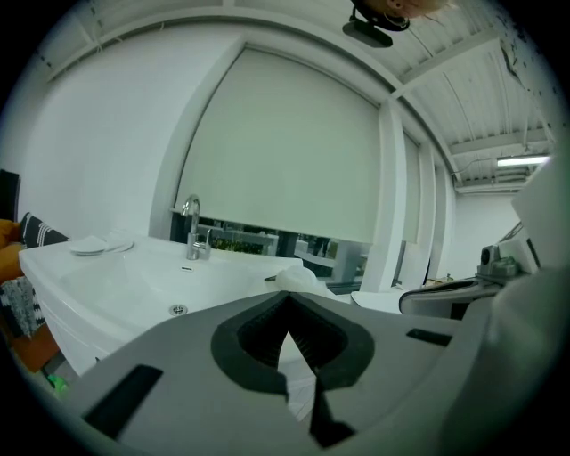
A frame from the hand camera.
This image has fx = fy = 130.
Input: Depth estimate for the big pale blind at (286,150), please.
Output: The depth is 80.2 cm.
Input: Depth estimate for the spot at (234,290), please.
Output: The depth is 39.2 cm.
Input: Depth estimate for the spot at (402,229), please.
Output: The depth is 100.6 cm.
Input: Depth estimate for the spot at (240,116), please.
Output: The depth is 69.1 cm.
Input: Depth estimate for the spot at (403,280), please.
Output: The depth is 149.9 cm.
Input: Depth estimate for the spot at (378,264), please.
Output: The depth is 102.8 cm.
Input: depth of the spot at (276,172)
Output: Approximately 79.7 cm.
